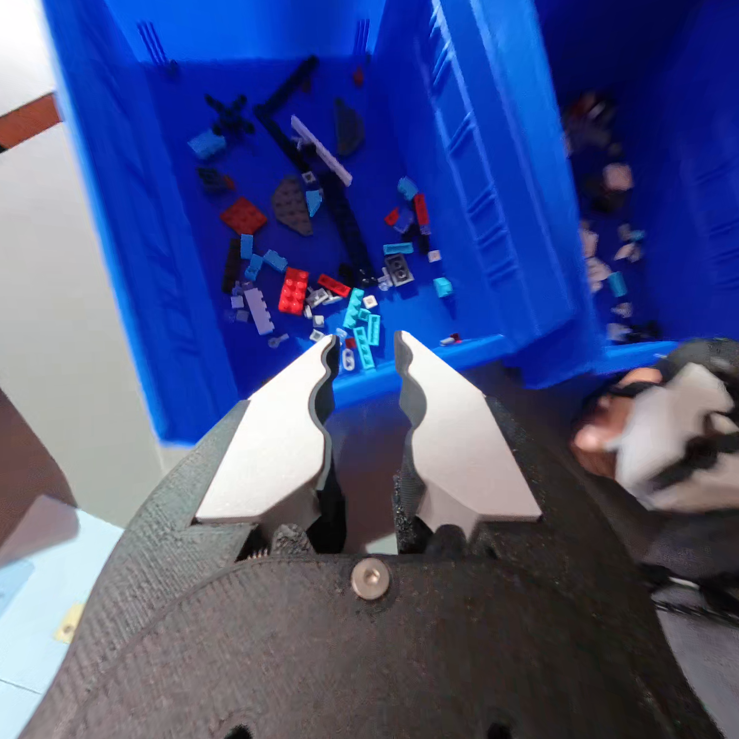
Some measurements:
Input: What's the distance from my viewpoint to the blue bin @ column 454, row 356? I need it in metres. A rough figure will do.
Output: Around 0.21 m.
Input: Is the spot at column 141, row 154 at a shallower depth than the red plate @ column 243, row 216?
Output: Yes.
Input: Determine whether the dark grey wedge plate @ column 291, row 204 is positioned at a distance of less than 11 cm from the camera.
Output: No.
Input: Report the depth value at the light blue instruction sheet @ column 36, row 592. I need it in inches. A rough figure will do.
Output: About 7 in.
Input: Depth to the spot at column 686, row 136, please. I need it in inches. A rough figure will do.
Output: Estimated at 11 in.
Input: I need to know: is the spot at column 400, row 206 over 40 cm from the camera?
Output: No.
